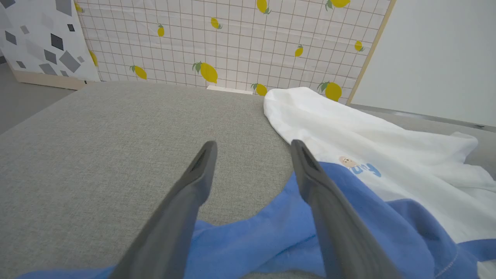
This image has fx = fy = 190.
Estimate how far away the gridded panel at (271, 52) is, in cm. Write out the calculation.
Physical size ≈ 123.9 cm
Opposite edges: (93, 52), (372, 52)
Size in the image = 372 - 93 = 279 px
Distance = focal length × physical size / size in the image = 190 × 123.9 / 279 = 84.4 cm
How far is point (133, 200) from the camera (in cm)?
17.7
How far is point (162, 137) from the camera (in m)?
0.25
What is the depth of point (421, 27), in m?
0.83
